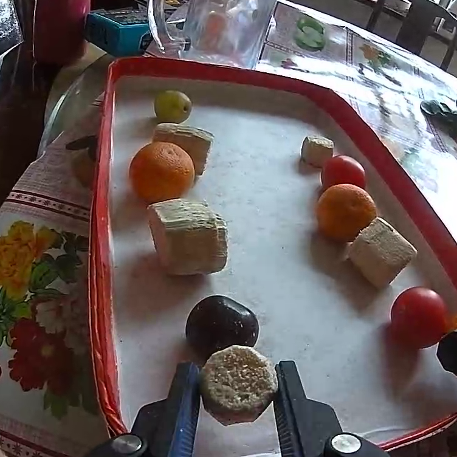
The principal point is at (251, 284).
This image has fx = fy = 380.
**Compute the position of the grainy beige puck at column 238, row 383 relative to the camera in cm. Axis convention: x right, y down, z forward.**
(0.1, 3.1, 10.4)

